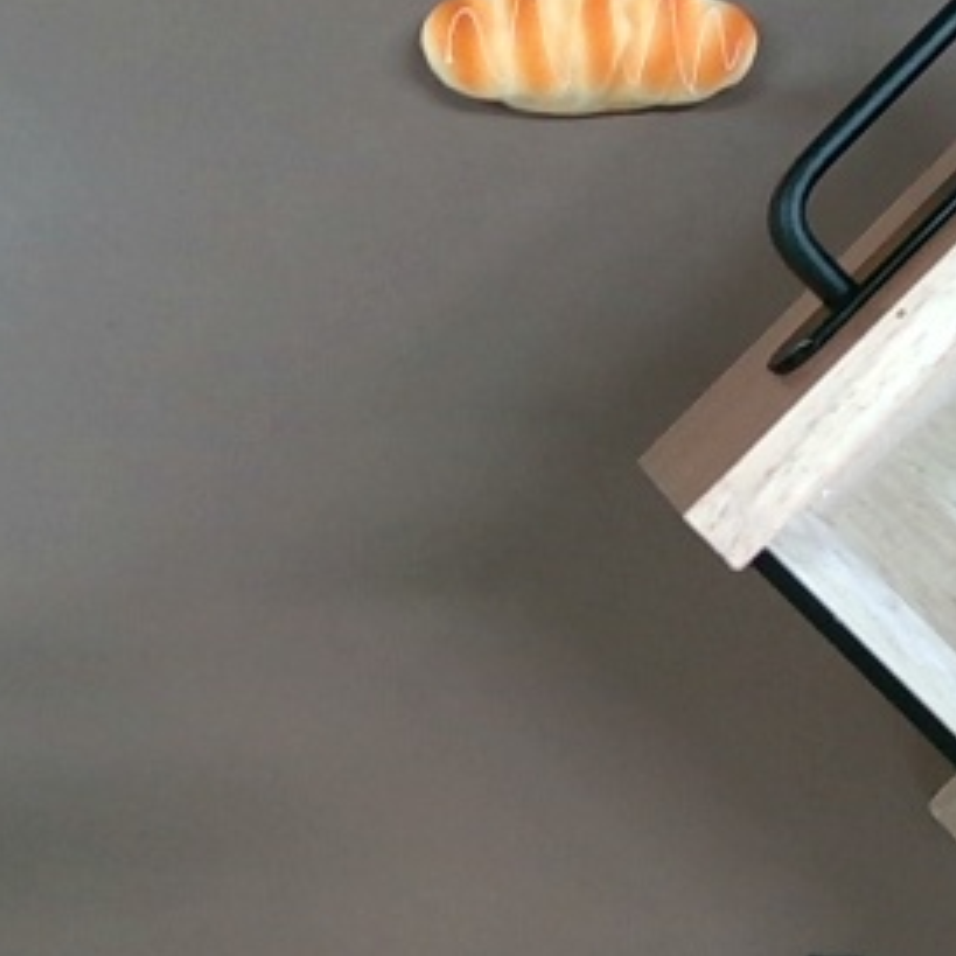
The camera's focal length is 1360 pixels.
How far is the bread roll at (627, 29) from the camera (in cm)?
55.0
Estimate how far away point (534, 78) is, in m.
0.54
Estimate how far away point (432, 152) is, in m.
0.57
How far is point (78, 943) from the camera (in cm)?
60.2
